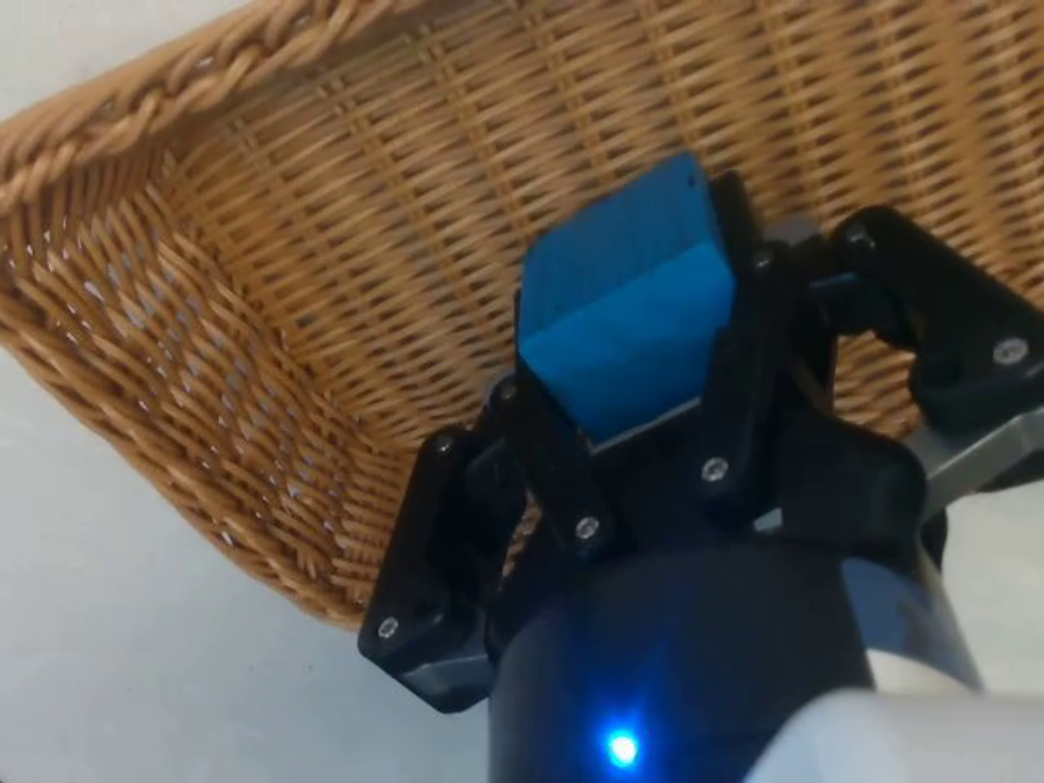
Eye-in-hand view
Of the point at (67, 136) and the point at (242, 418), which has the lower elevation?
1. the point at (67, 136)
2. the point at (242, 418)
2
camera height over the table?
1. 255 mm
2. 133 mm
1
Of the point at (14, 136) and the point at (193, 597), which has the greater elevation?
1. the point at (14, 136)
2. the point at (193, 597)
1
